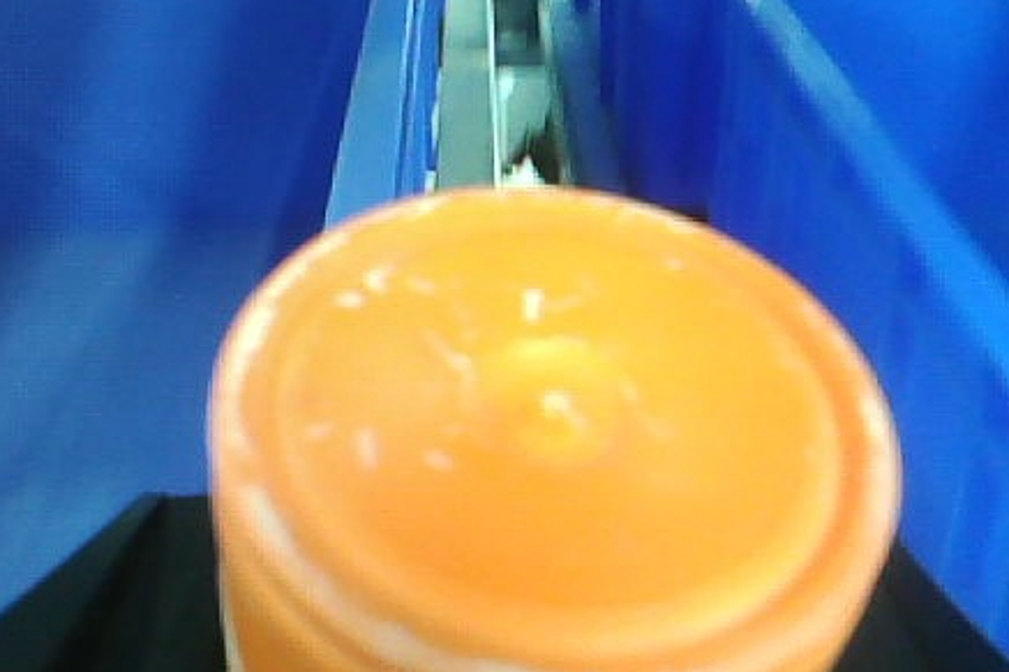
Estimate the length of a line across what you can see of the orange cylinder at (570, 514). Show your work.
True size: about 4.7 cm
Endpoints: (213, 514), (897, 514)
Apparent size = 897 - 213 = 684 px
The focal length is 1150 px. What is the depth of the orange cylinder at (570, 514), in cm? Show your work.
Depth = focal length * true size / apparent size = 1150 * 4.7 / 684 = 7.9 cm
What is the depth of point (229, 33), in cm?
54.6
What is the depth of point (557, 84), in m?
0.754
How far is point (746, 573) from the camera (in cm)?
7.5
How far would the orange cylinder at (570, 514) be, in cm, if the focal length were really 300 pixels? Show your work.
Depth = focal length * true size / apparent size = 300 * 4.7 / 684 = 2.1 cm
